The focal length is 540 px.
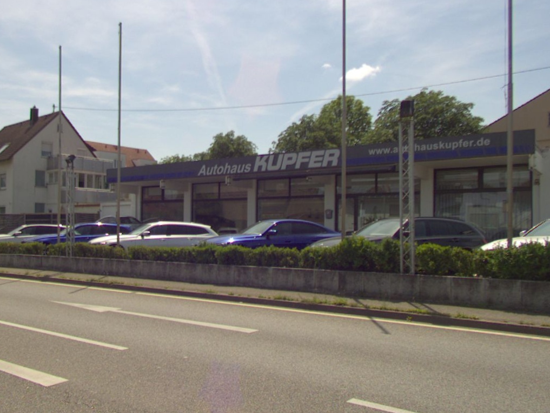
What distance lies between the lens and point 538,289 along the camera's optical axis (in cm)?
896

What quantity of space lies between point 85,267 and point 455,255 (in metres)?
9.75

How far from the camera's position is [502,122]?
52.4 m

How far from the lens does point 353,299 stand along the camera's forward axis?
1006 cm

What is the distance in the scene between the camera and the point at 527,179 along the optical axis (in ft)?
69.4

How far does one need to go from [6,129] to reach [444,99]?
4125cm

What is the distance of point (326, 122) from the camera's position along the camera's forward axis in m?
51.0

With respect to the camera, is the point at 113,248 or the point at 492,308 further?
the point at 113,248

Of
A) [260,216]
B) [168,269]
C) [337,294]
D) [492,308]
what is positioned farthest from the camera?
[260,216]

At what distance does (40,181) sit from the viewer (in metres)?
44.9

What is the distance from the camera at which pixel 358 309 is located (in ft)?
29.4

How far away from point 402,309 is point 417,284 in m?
1.28

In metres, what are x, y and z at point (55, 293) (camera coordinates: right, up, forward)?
(-4.91, -1.89, 11.46)

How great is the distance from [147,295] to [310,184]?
1502 cm

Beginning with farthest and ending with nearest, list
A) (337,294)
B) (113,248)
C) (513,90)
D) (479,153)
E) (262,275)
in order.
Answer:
(479,153) > (113,248) > (262,275) > (337,294) > (513,90)

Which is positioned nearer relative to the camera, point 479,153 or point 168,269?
point 168,269

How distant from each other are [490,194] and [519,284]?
1688 centimetres

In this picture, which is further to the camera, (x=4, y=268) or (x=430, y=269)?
(x=4, y=268)

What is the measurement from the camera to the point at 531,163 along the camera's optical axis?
20905 millimetres

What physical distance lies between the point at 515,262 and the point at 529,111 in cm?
4685

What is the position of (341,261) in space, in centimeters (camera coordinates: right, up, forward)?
(123, -103, 1081)

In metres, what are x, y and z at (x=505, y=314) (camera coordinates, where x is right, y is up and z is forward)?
(3.27, -1.53, 8.54)

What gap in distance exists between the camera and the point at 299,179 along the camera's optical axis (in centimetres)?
2560
